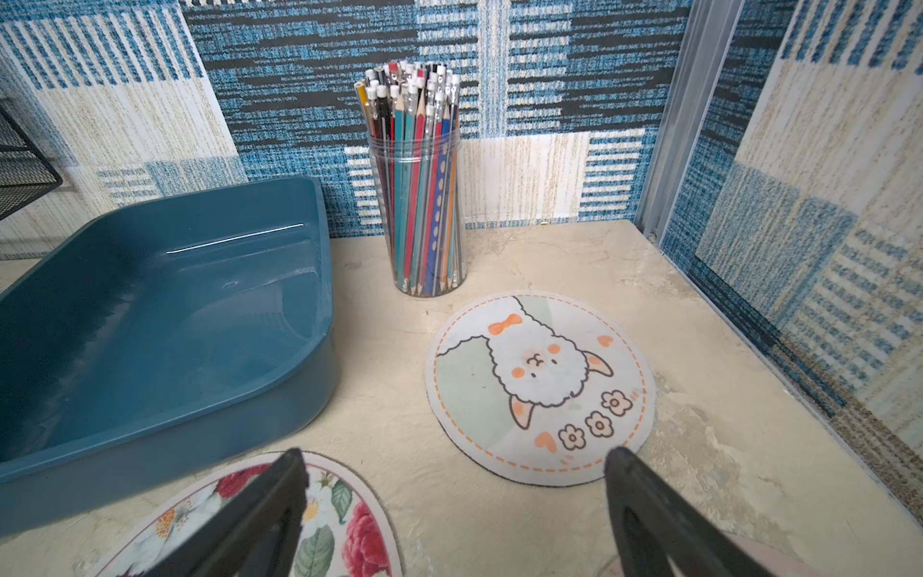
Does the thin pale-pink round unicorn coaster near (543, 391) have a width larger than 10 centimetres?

Yes.

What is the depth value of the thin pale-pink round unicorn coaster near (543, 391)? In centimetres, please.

25.0 centimetres.

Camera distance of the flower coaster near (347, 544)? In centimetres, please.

18.2 centimetres.

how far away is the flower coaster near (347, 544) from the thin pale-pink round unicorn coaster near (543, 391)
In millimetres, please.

157 millimetres.

